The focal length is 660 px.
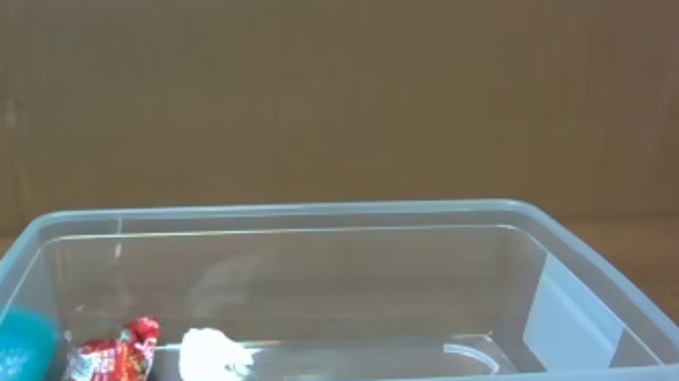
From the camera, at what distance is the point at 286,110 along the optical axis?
0.593 m

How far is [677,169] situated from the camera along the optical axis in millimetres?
688

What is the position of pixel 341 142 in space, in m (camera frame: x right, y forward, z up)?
(-0.001, 0.614, 0.042)

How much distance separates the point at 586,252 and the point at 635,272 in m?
0.233

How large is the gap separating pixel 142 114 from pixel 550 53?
1.178ft

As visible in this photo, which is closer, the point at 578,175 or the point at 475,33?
the point at 475,33

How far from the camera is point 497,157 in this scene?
648mm

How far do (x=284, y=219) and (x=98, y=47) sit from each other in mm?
250

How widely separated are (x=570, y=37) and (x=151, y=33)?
35.9 cm

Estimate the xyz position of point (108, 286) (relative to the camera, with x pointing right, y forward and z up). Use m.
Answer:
(-0.150, 0.407, -0.062)

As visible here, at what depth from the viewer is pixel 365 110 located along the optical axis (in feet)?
1.992

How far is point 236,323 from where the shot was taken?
0.433m

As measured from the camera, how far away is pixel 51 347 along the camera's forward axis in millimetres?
380

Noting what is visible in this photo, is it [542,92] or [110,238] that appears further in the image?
[542,92]

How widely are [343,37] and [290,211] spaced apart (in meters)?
0.217

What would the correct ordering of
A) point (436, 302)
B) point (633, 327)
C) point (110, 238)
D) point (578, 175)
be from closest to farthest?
point (633, 327), point (110, 238), point (436, 302), point (578, 175)

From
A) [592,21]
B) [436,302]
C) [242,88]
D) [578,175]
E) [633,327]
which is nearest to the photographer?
[633,327]

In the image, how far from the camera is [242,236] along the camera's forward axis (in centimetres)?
41.4

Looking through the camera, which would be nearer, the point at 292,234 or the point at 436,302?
the point at 292,234

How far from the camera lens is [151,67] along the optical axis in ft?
1.824

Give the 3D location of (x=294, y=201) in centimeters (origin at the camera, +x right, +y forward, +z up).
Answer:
(-4.4, 62.9, -1.1)

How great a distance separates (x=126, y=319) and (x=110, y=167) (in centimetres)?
20.7

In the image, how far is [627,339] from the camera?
32.7 cm
